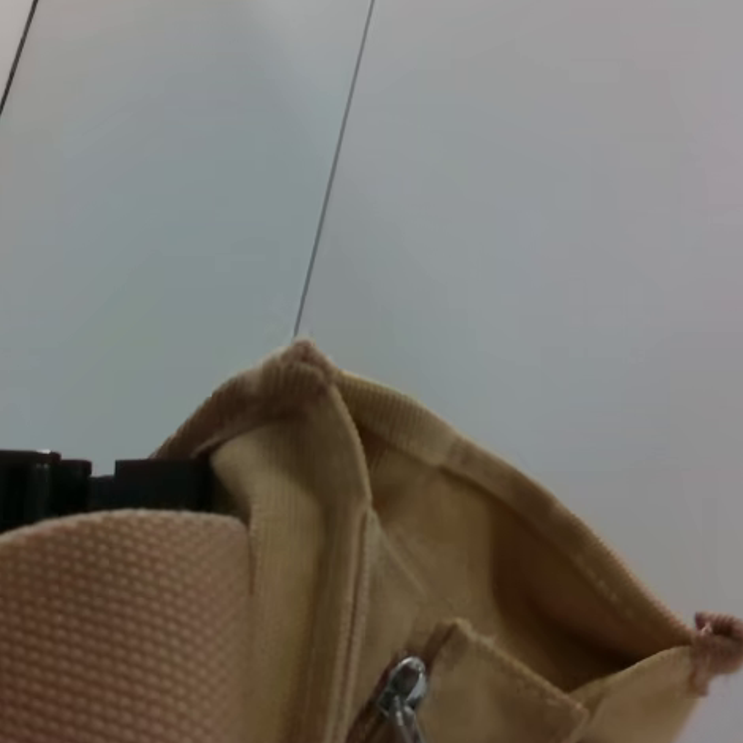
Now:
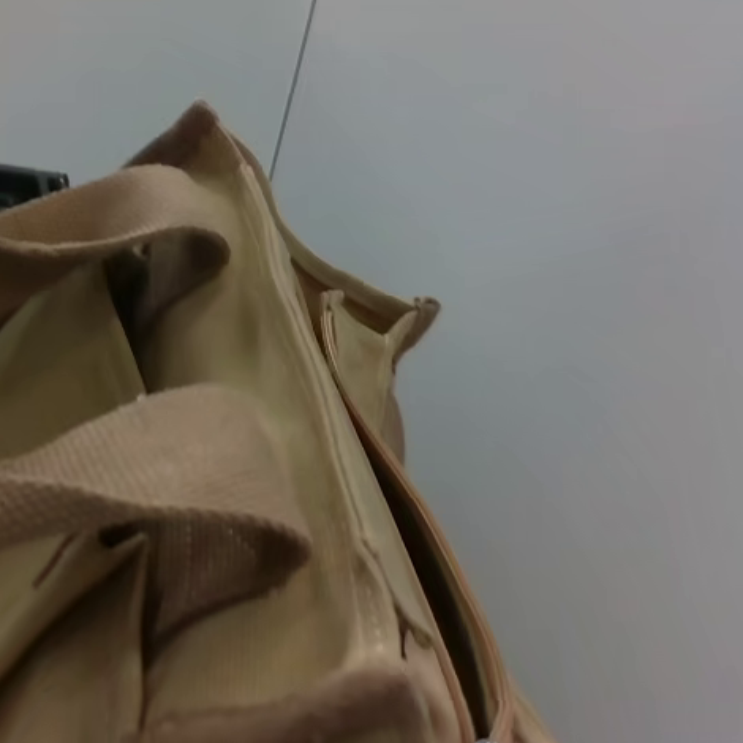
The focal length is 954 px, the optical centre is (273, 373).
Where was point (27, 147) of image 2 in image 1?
[53, 282]
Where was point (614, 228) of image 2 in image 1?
[665, 361]
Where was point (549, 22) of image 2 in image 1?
[582, 151]
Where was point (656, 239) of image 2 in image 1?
[712, 372]
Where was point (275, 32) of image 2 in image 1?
[302, 165]
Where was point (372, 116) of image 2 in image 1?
[402, 246]
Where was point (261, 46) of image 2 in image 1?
[287, 179]
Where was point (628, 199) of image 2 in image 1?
[678, 331]
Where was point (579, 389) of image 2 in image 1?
[638, 536]
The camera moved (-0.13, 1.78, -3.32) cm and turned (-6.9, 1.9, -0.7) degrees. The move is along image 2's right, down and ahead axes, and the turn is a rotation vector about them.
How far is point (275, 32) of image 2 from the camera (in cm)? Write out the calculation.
Same point in image 1: (302, 165)
Lens distortion: small
With the camera's turn undone = (302, 165) rotated by (6.9, -1.9, 0.7) degrees = (274, 41)
Parallax in y = 41 - 32 = 9 px, too small to triangulate
Estimated depth ≈ 74.5 cm
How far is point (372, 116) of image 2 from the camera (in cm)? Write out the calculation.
Same point in image 1: (402, 246)
Lens distortion: small
With the camera's turn undone = (402, 246) rotated by (6.9, -1.9, 0.7) degrees = (375, 129)
Parallax in y = 129 - 116 = 13 px
Pixels from centre = 129 - 373 = -244 px
Depth = (focal length × move down - pixels from centre × move ahead) / parallax = (954 × 1.78 - (-244) × (-3.32)) / 13 = (1698.12 - 810.08) / 13 = 888.04 / 13 = 68.3 cm
